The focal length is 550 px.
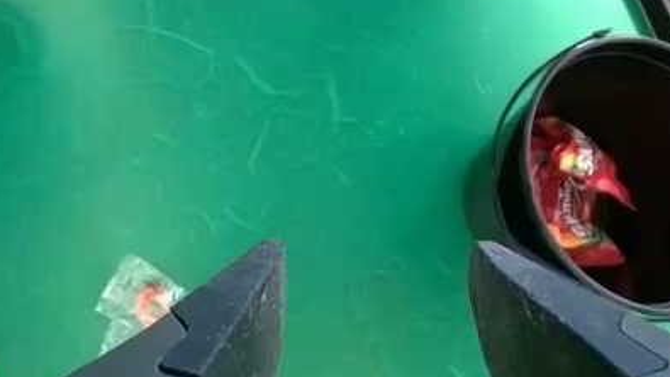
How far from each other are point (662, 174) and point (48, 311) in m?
0.386

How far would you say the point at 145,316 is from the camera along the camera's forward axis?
32.5cm

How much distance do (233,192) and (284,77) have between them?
86 millimetres

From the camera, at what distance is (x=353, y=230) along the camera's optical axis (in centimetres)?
36.4

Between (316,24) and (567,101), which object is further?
(316,24)

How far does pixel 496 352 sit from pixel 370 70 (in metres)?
0.313

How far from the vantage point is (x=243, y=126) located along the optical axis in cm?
36.3

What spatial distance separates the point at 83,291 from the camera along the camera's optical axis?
1.074ft

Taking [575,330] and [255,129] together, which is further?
[255,129]

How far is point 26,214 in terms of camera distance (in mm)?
330

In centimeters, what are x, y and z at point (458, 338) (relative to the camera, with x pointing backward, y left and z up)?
(-36.3, -8.1, -9.8)

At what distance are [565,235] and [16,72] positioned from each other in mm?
356

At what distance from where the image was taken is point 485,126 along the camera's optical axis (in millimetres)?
396

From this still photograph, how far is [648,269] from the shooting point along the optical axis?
332 mm

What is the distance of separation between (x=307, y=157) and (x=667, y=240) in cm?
23.2

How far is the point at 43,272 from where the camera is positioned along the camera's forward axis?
325 millimetres

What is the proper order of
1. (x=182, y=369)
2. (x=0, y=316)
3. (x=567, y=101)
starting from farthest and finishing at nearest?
(x=567, y=101) > (x=0, y=316) > (x=182, y=369)

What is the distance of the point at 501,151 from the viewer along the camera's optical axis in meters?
0.294

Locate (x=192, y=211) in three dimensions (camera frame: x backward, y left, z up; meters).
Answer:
(-0.347, 0.089, -0.014)

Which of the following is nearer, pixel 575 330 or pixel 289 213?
pixel 575 330

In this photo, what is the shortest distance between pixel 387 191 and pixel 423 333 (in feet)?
0.314

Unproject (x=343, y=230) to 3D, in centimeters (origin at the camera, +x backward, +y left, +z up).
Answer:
(-36.2, -0.6, -2.7)

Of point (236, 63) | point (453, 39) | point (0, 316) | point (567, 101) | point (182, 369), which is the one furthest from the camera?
point (453, 39)
